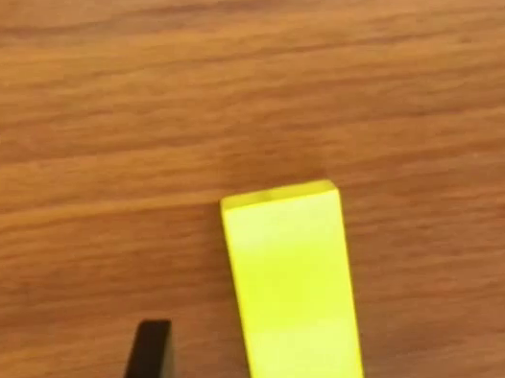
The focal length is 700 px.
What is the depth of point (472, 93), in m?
0.181
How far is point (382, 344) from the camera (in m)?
0.197
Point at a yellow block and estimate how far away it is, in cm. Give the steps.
Pixel: (284, 236)
Edges: (240, 311), (351, 293)
Size in the image = √((351 - 240)² + (311 - 293)²) = 112 px
Real size ≈ 2.7 cm
Depth = focal length × real size / size in the image = 700 × 2.7 / 112 = 16.9 cm
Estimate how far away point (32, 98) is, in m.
0.176
